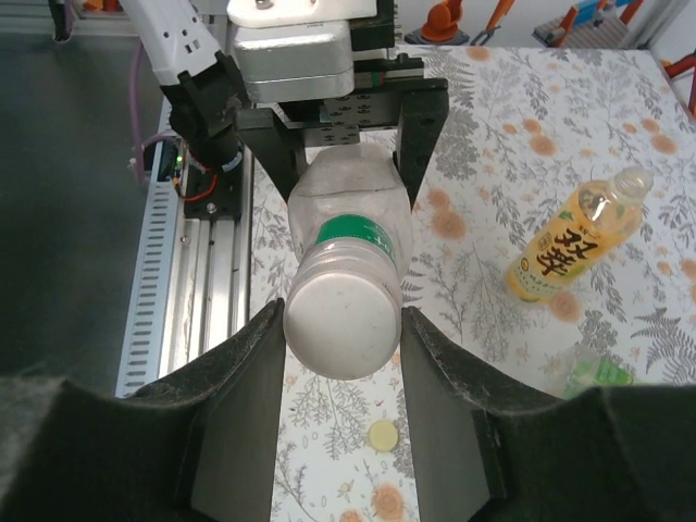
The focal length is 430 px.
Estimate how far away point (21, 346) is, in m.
0.448
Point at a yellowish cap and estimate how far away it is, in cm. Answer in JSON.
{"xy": [383, 435], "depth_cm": 43.4}
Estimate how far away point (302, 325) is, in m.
0.140
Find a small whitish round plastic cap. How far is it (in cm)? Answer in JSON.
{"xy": [342, 320], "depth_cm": 13.9}
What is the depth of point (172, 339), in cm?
46.5
